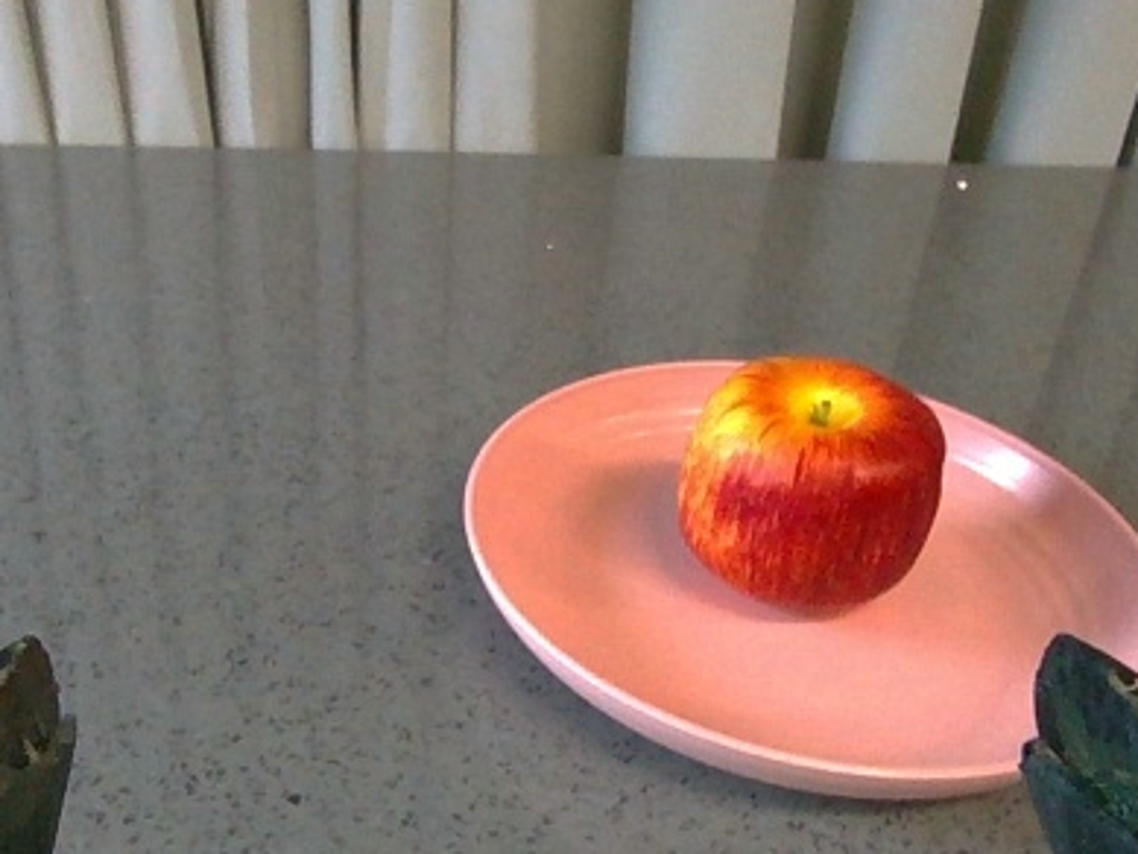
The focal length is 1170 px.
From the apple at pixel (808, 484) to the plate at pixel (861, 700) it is 0.06 m.
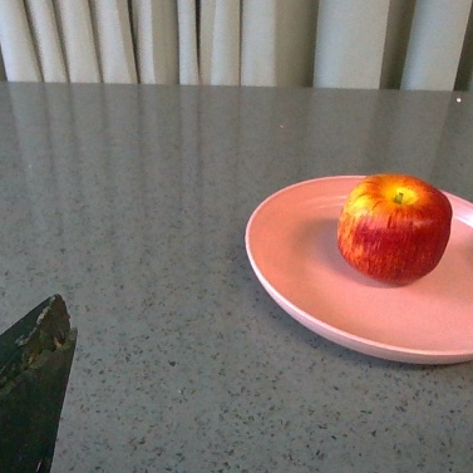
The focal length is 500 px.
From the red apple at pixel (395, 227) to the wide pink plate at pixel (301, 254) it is 0.08 m.
